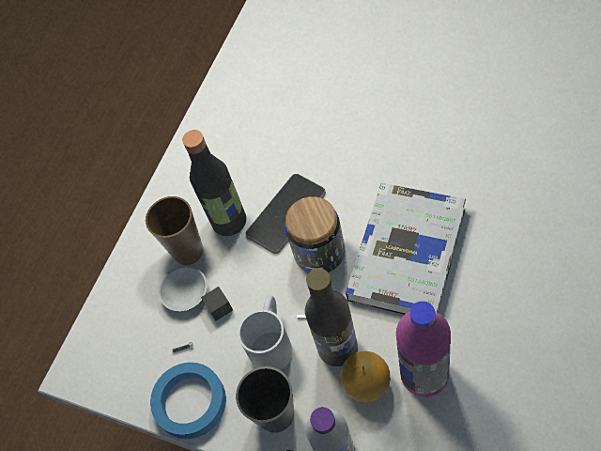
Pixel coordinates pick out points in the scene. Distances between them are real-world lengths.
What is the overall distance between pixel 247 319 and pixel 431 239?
30.8cm

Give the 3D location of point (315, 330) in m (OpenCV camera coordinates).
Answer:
(0.019, 0.140, 1.060)

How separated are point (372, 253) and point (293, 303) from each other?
0.14 metres

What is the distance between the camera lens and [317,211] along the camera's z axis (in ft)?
3.85

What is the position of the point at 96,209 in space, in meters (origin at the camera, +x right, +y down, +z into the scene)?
(-0.562, -0.043, 2.182)

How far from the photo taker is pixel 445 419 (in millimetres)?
1103

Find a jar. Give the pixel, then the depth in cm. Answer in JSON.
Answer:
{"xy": [315, 234], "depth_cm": 115.4}

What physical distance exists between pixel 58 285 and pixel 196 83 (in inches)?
28.40

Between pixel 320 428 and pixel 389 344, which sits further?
pixel 389 344

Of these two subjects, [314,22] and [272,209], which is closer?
[272,209]

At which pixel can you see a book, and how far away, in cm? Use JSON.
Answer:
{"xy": [406, 249], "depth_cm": 121.0}

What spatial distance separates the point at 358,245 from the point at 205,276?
0.809ft

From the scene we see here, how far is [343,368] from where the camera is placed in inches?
43.64

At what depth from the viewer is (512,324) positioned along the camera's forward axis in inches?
45.56

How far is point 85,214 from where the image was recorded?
217.9 cm

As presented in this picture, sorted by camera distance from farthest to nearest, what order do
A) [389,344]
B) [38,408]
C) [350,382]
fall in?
[38,408]
[389,344]
[350,382]

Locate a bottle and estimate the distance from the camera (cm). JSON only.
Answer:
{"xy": [329, 431], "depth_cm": 97.4}

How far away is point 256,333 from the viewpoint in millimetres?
1187

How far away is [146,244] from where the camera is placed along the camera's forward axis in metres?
1.32

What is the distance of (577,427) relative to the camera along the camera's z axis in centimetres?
107.2
